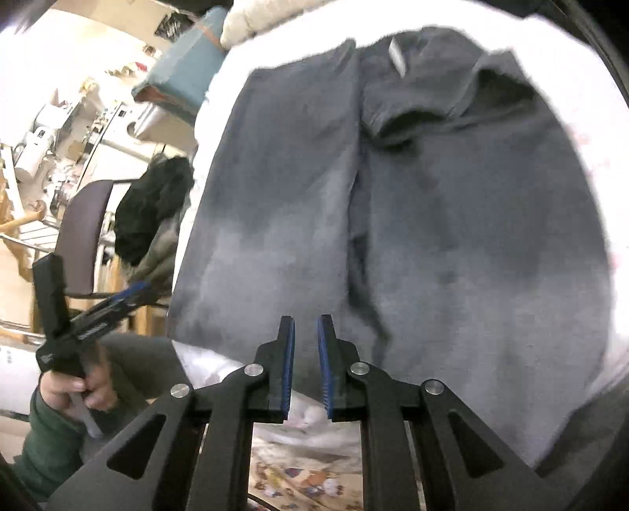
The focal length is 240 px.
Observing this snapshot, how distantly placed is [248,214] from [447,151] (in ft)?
0.78

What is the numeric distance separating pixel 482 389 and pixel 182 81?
2.634 ft

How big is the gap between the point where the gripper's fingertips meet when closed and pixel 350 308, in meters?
0.06

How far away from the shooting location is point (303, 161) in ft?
0.87

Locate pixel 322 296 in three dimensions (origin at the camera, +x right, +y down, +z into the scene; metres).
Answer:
(0.014, 0.029, 0.200)

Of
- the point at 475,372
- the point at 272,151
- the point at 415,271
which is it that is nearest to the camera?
the point at 475,372

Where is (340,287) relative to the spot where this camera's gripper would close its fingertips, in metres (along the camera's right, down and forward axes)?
(0.026, -0.016, 0.059)

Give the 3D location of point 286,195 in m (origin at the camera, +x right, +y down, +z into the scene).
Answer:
(-0.022, -0.075, 0.269)

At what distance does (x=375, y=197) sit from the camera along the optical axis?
195 mm

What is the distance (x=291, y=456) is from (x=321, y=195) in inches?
11.87

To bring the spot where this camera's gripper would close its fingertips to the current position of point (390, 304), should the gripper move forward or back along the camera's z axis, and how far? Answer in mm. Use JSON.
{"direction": "forward", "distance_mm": 41}

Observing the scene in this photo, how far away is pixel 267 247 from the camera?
0.876 ft

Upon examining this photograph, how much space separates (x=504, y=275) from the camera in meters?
0.13

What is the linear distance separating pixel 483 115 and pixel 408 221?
13.7cm

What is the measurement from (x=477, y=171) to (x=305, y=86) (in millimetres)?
271

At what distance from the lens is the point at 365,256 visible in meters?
0.19

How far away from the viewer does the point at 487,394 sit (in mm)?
112

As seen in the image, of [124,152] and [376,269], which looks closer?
[376,269]

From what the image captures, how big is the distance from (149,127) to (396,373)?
103.8 centimetres

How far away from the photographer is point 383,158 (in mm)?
200

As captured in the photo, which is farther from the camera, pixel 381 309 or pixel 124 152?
pixel 124 152

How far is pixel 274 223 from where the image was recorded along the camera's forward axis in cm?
27.0

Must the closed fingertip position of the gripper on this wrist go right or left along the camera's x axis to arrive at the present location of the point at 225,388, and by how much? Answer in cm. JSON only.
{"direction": "left", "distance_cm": 2.8}

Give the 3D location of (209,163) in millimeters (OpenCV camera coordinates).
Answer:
(-180, -182, 401)

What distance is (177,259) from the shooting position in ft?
1.27

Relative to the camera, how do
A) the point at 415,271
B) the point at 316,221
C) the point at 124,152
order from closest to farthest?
the point at 415,271 < the point at 316,221 < the point at 124,152

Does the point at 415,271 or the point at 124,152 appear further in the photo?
the point at 124,152
